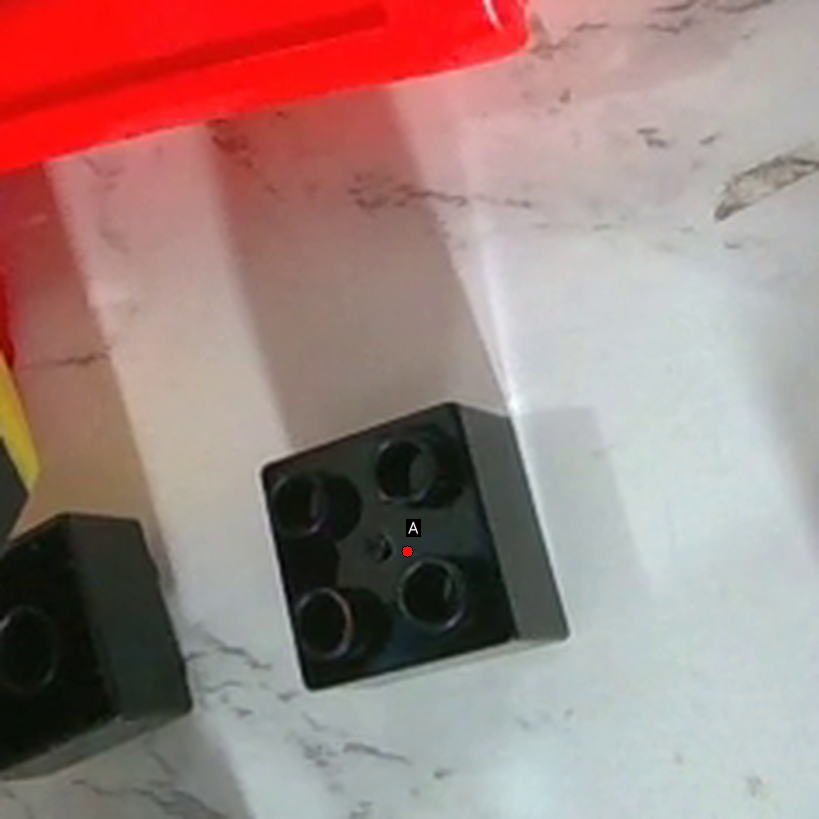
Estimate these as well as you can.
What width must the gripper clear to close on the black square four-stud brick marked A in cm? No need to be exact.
Around 3 centimetres
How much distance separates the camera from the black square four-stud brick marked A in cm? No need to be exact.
Around 18 centimetres
